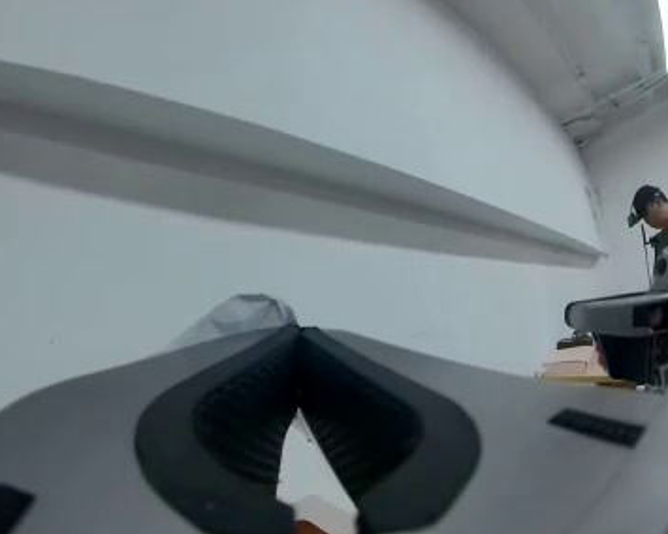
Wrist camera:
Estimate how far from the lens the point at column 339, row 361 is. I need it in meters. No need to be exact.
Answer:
0.10 meters
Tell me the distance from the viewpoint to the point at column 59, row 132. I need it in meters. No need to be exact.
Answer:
0.37 meters
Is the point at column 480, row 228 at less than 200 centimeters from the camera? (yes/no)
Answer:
Yes
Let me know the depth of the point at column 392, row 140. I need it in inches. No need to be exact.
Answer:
28 inches
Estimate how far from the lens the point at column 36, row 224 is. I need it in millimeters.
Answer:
358 millimeters
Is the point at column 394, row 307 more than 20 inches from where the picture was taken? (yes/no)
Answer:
Yes
